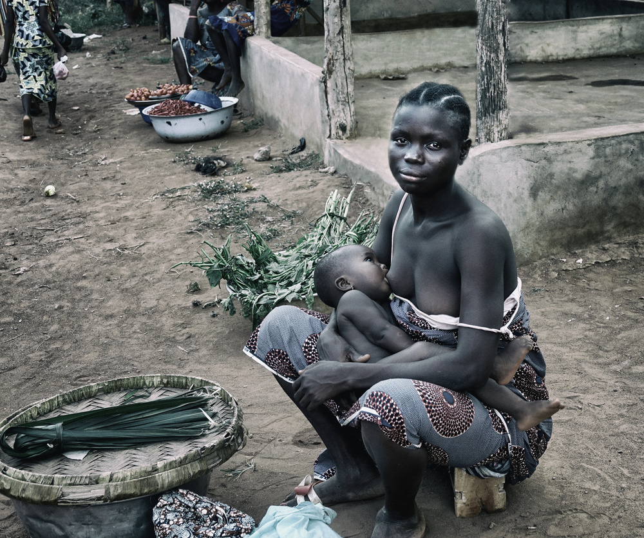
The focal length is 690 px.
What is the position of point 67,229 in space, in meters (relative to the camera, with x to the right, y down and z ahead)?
(-2.01, -0.31, 5.41)

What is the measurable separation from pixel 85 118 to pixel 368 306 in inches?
299

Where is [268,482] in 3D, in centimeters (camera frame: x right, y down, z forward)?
(-19, 76, 244)

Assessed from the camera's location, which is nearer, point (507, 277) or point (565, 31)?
point (507, 277)

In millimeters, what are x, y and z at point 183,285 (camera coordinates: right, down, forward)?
(-882, 102, 4367)

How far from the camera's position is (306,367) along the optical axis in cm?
205

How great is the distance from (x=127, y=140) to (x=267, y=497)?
616 centimetres

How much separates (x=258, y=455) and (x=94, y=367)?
50.7 inches

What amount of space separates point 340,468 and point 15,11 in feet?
24.0

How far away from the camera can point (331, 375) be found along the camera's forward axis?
1.96 meters

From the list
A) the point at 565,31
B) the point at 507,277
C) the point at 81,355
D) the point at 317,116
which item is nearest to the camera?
the point at 507,277

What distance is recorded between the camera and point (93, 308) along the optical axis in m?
4.16

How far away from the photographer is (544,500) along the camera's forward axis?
221 centimetres

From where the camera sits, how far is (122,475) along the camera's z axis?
181cm

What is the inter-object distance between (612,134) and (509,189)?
2.38 feet

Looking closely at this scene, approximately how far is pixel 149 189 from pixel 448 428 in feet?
15.9

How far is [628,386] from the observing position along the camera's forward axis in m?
2.93

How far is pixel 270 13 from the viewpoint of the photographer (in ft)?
26.5

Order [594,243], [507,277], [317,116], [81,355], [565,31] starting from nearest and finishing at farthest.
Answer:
[507,277]
[81,355]
[594,243]
[317,116]
[565,31]

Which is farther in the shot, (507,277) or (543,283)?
(543,283)

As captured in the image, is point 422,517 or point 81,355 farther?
point 81,355

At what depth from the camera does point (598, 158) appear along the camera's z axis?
162 inches

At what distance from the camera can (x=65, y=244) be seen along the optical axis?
510 centimetres
